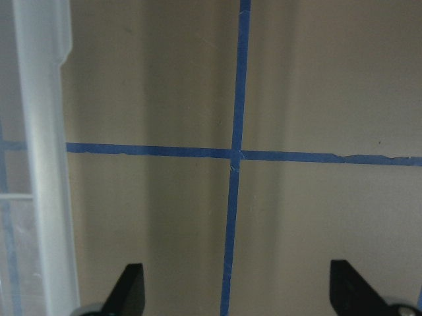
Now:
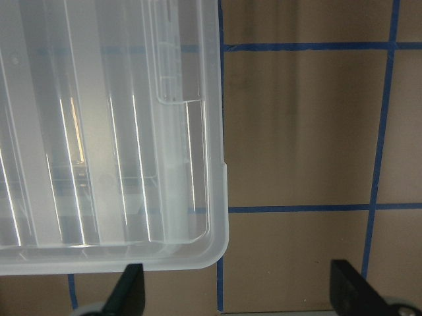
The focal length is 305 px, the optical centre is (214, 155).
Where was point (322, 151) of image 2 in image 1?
[151, 276]
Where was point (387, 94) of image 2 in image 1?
[232, 213]
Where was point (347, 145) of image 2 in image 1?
[183, 270]
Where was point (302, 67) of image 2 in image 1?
[117, 174]
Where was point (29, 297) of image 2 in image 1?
out of view
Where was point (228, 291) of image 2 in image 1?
out of view
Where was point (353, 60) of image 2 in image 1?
[185, 169]
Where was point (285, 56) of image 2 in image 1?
[93, 160]
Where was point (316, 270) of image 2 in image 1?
out of view
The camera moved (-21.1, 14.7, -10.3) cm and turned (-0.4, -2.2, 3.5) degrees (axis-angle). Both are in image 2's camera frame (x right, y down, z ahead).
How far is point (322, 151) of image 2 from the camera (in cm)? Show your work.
Same point in image 1: (151, 276)
Lens distortion: small
Without the rotation = (151, 276) rotated by (0.4, 2.2, -3.5) degrees = (171, 276)
Parallax in x = 171 - 322 = -151 px
Pixels from centre = 171 - 214 = -43 px
Depth = (focal length * move right - pixels from centre * move ahead) / parallax = (305 * (-21.1) - (-43) * (-10.3)) / (-151) = (-6435.5 - 442.9) / (-151) = -6878.4 / (-151) = 45.6 cm
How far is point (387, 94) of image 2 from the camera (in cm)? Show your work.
Same point in image 1: (232, 213)
Lens distortion: small
Without the rotation = (232, 213) rotated by (0.4, 2.2, -3.5) degrees = (247, 209)
Parallax in x = 247 - 387 = -140 px
Pixels from centre = 247 - 214 = 33 px
Depth = (focal length * move right - pixels from centre * move ahead) / parallax = (305 * (-21.1) - 33 * (-10.3)) / (-140) = (-6435.5 - (-339.9)) / (-140) = -6095.6 / (-140) = 43.5 cm
